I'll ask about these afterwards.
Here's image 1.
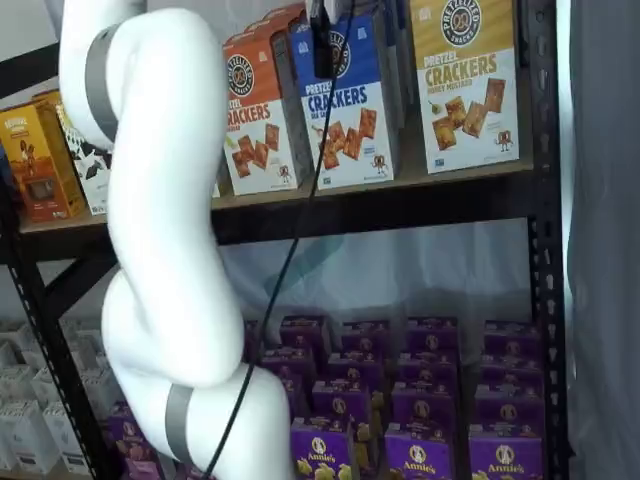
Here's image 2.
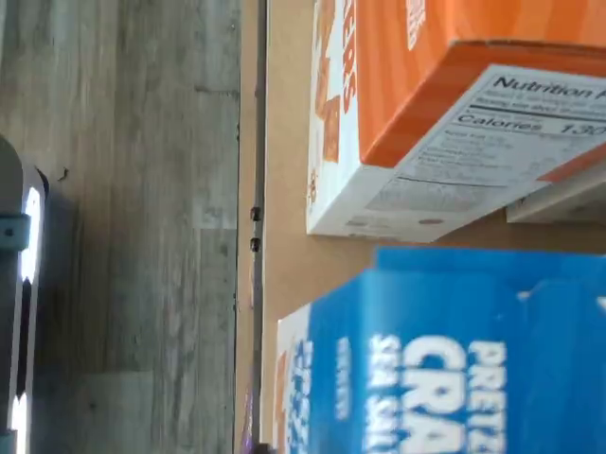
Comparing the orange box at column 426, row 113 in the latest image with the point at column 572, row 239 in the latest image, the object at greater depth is the point at column 572, row 239 in the latest image.
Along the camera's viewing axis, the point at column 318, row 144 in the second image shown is 11.0 inches out.
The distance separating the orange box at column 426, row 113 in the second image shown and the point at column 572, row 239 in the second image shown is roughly 8.9 inches.
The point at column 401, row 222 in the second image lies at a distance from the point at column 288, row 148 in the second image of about 3.5 inches.
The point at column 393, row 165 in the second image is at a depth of 7.4 inches.
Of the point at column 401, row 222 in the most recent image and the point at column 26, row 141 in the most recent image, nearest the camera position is the point at column 401, row 222 in the most recent image.
